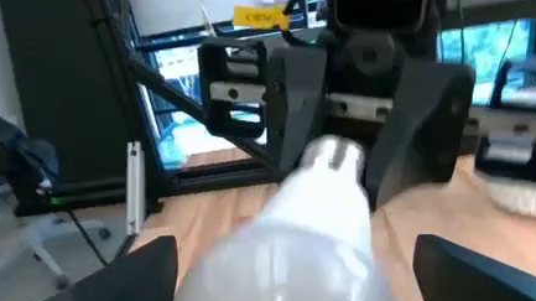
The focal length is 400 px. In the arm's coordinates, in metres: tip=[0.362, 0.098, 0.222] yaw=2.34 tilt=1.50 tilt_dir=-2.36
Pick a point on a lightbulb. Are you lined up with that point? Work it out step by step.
Lightbulb: at (284, 287)
Where the gripper would land if lowered straight down: (300, 252)
Error right in the image ≈ -0.005 m
Error up in the image ≈ -0.025 m
Image right, in the arm's axes = (cos(yaw), sin(yaw)) = (cos(2.34), sin(2.34)) = (-0.696, 0.718)
Image up, in the arm's axes = (-sin(yaw), cos(yaw)) = (-0.718, -0.696)
Move = error right * image right + error up * image up = -0.005 * (-0.696, 0.718) + (-0.025) * (-0.718, -0.696) = (0.021, 0.014) m
Goal = tip + move = (0.362, 0.098) + (0.021, 0.014) = (0.383, 0.112) m
Length of the move = sqrt(0.021^2 + 0.014^2) = 0.025 m
Lined up (within 0.02 m)? 0.025 >= 0.02, so no
